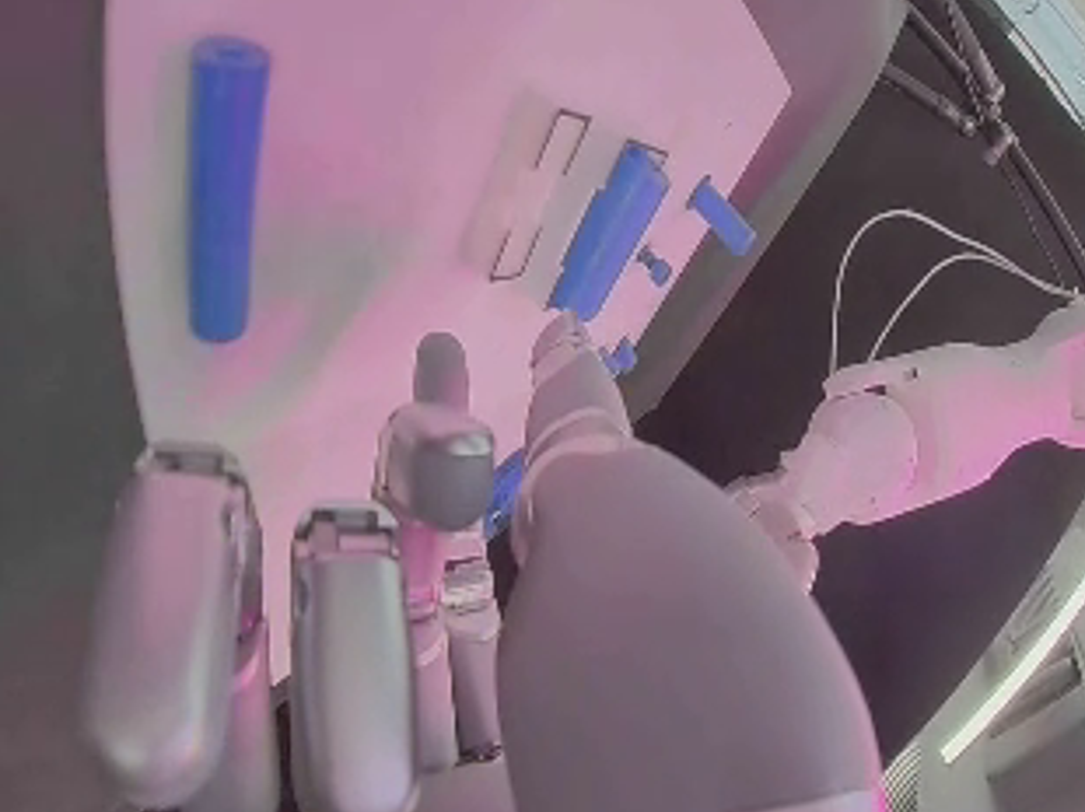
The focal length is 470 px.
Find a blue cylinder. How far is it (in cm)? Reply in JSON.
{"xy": [229, 180], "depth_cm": 6.9}
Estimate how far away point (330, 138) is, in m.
0.093
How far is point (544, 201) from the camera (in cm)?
15.4
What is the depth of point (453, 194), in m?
0.136
